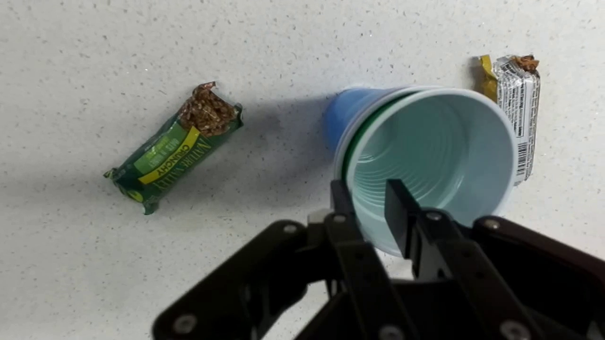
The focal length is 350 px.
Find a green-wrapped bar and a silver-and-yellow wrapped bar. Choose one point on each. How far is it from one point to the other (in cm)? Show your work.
Green-wrapped bar: at (175, 153), depth: about 27.4 cm
Silver-and-yellow wrapped bar: at (518, 111), depth: about 28.8 cm
Gap in the image plane: about 28.2 cm
Depth gap = 28.8 - 27.4 = 1.4 cm
Straight-line distance = sqrt(gap in the image plane^2 + depth gap^2) = sqrt(28.2^2 + 1.4^2) = 28.2 cm
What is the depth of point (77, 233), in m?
0.319
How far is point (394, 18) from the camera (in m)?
0.276
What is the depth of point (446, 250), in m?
0.102
